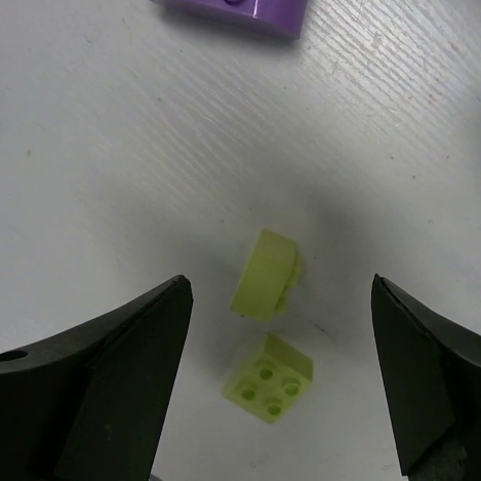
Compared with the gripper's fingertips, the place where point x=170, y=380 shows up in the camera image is lower.
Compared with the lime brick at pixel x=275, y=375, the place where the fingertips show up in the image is higher.
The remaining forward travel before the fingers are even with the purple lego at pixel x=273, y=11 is 7 cm.
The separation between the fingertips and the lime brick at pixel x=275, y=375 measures 8 cm.
